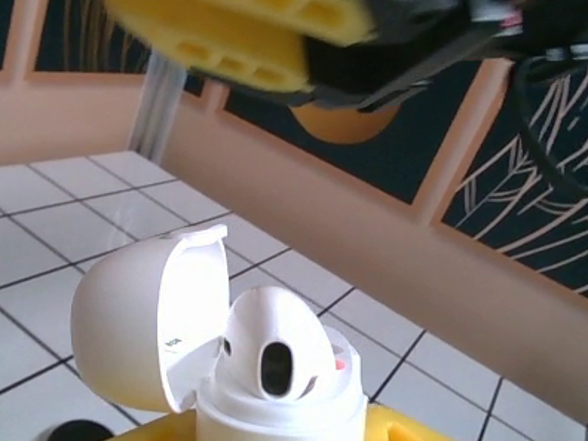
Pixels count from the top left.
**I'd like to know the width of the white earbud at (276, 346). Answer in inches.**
0.5

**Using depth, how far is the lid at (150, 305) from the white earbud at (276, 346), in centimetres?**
1.5

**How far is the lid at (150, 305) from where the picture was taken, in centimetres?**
6.6

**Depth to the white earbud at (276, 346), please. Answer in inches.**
2.6

